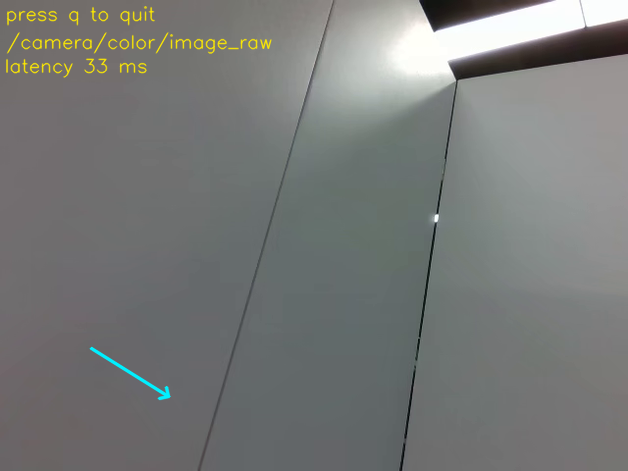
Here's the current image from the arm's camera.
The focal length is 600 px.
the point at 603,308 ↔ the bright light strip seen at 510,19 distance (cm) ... 205.0
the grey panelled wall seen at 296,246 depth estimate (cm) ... 64.7
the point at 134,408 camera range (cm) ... 45.3
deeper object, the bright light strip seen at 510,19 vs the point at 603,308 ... bright light strip seen at 510,19
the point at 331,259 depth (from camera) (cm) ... 71.5
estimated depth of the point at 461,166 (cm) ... 105.9
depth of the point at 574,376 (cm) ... 80.0
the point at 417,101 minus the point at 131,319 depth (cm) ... 50.3
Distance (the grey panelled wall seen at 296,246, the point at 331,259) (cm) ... 8.2
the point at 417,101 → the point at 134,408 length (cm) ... 68.0
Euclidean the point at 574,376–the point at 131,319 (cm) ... 61.1
